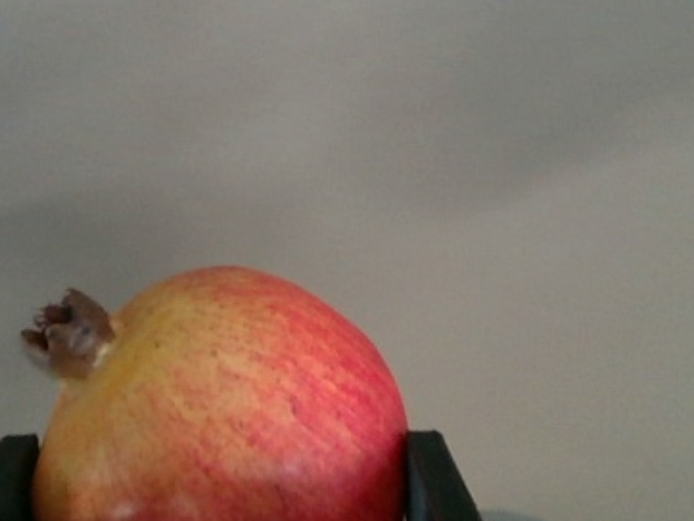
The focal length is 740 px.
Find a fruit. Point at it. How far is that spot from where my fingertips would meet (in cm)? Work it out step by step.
Where the fingertips would meet: pixel (221, 455), depth ≈ 16.4 cm
Fruit: pixel (217, 487), depth ≈ 12.3 cm
Forward = object depth - fingertip depth = 12.3 - 16.4 = -4.1 cm
Right of the fingertips ≈ 0.2 cm
Down from the fingertips ≈ -0.9 cm
Total distance = √(forward² + right² + down²) = √((-4.1)² + 0.2² + (-0.9)²) = 4.2 cm
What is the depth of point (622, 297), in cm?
33.2
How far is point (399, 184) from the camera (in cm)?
29.9
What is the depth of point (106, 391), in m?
0.138
